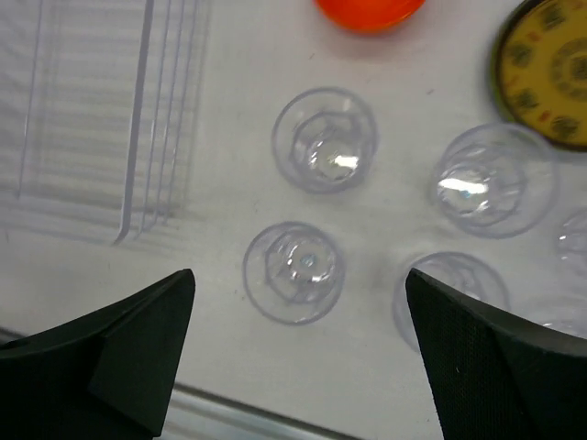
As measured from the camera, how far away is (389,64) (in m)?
0.358

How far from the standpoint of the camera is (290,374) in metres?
0.381

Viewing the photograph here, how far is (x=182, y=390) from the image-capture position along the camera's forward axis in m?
0.404

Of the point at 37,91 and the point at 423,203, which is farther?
the point at 37,91

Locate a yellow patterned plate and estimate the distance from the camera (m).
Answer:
(549, 63), 0.318 m

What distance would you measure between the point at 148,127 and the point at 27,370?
39.5 cm

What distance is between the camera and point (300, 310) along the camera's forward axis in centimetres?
37.8

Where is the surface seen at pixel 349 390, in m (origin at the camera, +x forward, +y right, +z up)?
(0.369, 0.050, -0.170)

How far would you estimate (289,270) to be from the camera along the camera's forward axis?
1.247 ft

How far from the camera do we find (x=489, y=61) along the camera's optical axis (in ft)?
1.113

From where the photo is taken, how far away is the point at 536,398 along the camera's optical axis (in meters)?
0.067

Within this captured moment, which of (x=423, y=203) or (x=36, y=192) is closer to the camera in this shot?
(x=423, y=203)

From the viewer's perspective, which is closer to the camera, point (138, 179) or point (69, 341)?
point (69, 341)

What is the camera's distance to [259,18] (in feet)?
1.256

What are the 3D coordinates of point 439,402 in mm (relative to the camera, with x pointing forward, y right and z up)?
(113, 44, -56)

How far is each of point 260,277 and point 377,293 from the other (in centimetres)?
12.4

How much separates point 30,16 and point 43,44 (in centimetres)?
3.9

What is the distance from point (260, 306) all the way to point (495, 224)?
9.80 inches
